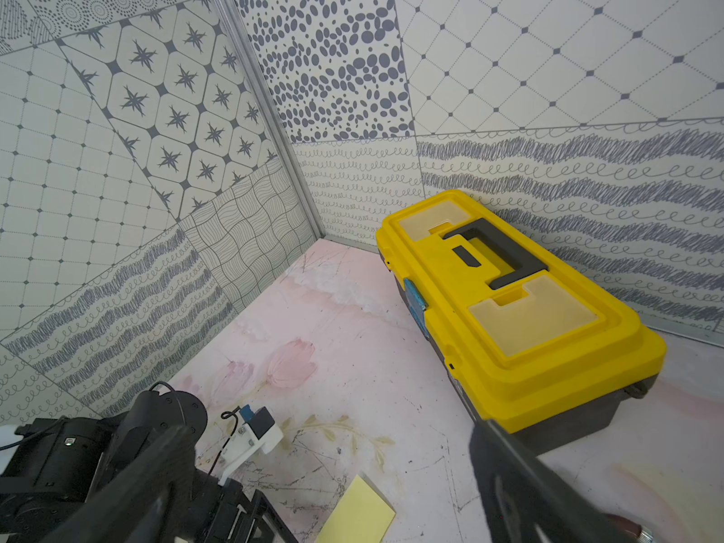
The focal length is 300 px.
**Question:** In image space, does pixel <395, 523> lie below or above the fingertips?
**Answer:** Pixel <395, 523> appears below the fingertips in the picture.

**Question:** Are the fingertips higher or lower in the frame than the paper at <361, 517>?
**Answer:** The fingertips are higher in the frame.

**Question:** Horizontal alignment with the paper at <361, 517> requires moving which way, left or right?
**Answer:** I'm going with right.

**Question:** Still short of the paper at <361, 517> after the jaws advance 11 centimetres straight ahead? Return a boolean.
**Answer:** true

